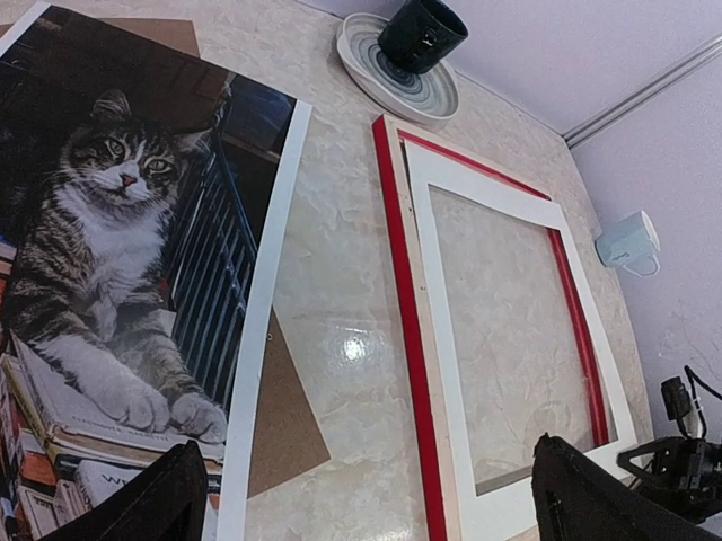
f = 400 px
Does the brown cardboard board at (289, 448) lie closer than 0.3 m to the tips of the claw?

yes

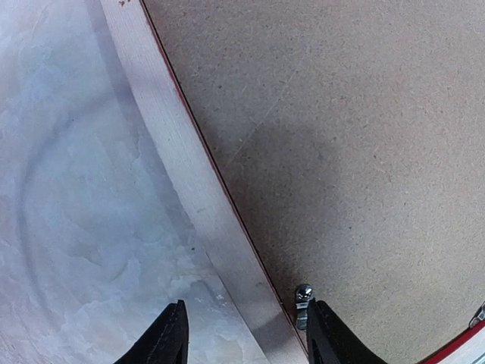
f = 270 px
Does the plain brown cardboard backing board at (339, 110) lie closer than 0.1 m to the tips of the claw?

yes

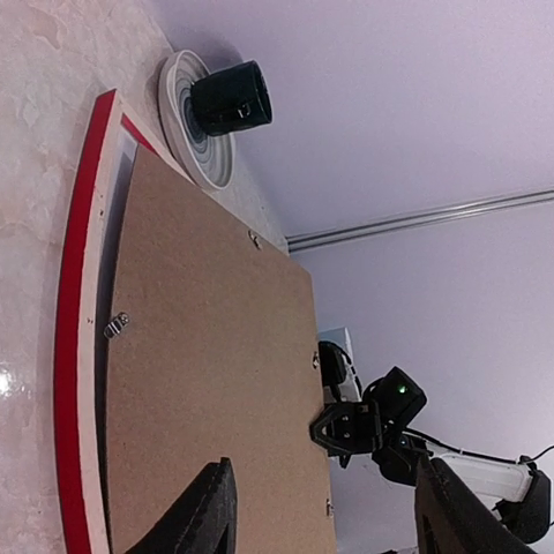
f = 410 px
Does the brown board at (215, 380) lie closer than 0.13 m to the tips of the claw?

no

